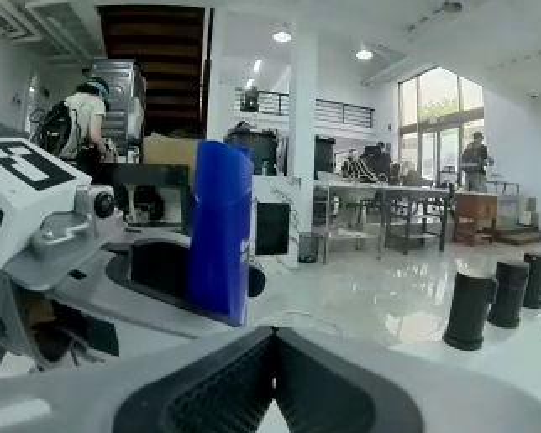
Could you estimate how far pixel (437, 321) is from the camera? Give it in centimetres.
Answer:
130.6 cm
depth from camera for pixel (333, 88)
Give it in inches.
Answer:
167.7 in
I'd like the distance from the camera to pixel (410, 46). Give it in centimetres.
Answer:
262.4 cm
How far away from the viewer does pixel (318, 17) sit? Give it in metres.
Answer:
2.243 m
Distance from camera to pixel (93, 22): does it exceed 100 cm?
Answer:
yes
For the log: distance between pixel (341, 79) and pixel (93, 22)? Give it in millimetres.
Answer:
4018 mm
